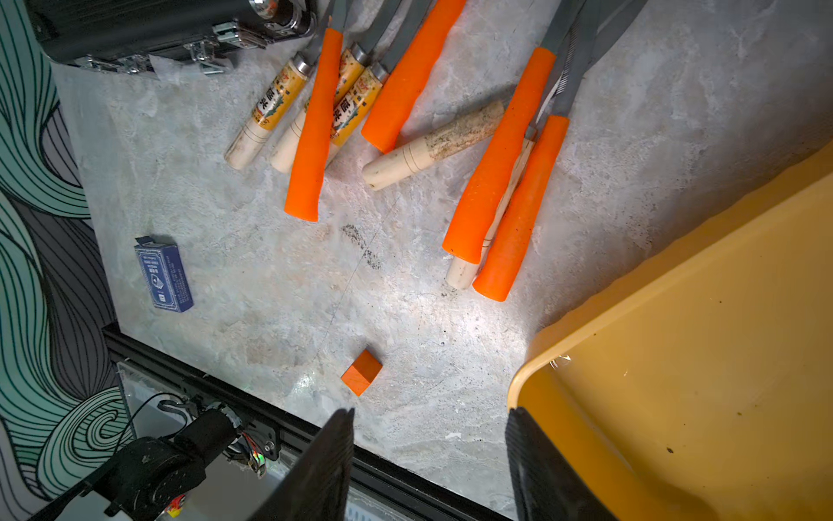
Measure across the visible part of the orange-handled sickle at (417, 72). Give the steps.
Real size ~ 2.6 cm
Edges: (398, 63), (428, 78)
Size in the image = sqrt((428 - 398)**2 + (78 - 63)**2) = 34 px
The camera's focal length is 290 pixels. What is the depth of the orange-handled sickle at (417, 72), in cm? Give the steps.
Distance from the camera = focal length * real size / size in the image = 290 * 2.6 / 34 = 22.2 cm
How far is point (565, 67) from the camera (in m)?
0.20
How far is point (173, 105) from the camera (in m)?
0.34
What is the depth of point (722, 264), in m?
0.21
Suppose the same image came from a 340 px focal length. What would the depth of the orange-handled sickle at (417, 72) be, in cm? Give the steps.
Distance from the camera = focal length * real size / size in the image = 340 * 2.6 / 34 = 26.0 cm
